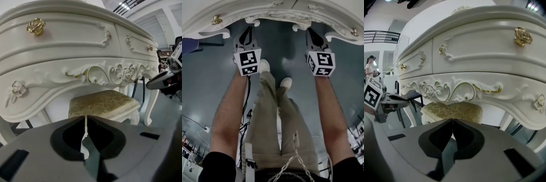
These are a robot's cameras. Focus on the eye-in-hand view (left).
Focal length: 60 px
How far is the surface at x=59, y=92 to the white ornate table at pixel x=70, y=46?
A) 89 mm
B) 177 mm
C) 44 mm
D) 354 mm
A)
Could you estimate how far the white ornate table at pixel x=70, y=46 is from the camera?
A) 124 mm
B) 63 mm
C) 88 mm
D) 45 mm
C)
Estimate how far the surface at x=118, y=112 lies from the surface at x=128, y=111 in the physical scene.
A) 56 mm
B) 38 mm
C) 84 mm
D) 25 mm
A)
